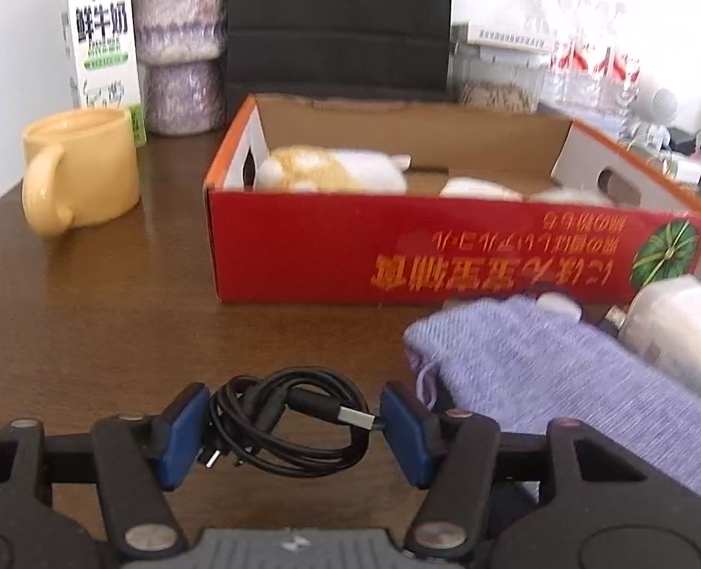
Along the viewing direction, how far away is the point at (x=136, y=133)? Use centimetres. 51.0 cm
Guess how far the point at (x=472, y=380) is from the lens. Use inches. 7.1 in
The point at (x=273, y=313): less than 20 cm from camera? no
